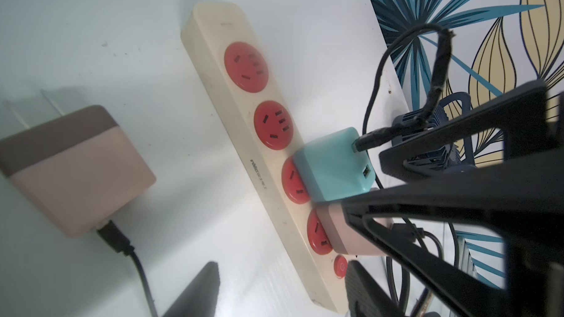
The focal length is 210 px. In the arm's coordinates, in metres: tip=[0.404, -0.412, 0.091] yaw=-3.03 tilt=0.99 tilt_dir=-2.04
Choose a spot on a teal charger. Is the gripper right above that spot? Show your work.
Teal charger: pixel (337, 173)
Spot straight below the gripper: (218, 252)
Gap right in the picture ≈ 0.050 m
Gap up in the picture ≈ 0.049 m
Picture right, in the arm's axes = (cos(yaw), sin(yaw)) = (cos(-3.03), sin(-3.03)) = (-0.994, -0.111)
Picture up, in the arm's axes = (-sin(yaw), cos(yaw)) = (0.111, -0.994)
Move = gap right × picture right + gap up × picture up = 0.050 × (-0.994, -0.111) + 0.049 × (0.111, -0.994) = (-0.044, -0.054) m
New position = tip + move = (0.404, -0.412) + (-0.044, -0.054) = (0.360, -0.466) m
Distance to move = √((-0.044)² + (-0.054)²) = 0.070 m
Lined up (within 0.02 m)? 0.070 ≥ 0.02, so no
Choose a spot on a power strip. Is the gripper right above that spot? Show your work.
Power strip: pixel (218, 38)
Spot straight below the gripper: (218, 252)
Gap right in the picture ≈ -0.026 m
Gap up in the picture ≈ 0.134 m
Picture right, in the arm's axes = (cos(yaw), sin(yaw)) = (cos(-3.03), sin(-3.03)) = (-0.994, -0.111)
Picture up, in the arm's axes = (-sin(yaw), cos(yaw)) = (0.111, -0.994)
Move = gap right × picture right + gap up × picture up = -0.026 × (-0.994, -0.111) + 0.134 × (0.111, -0.994) = (0.041, -0.130) m
New position = tip + move = (0.404, -0.412) + (0.041, -0.130) = (0.445, -0.542) m
Distance to move = √(0.041² + (-0.130)²) = 0.136 m
Lined up (within 0.02 m)? 0.136 ≥ 0.02, so no
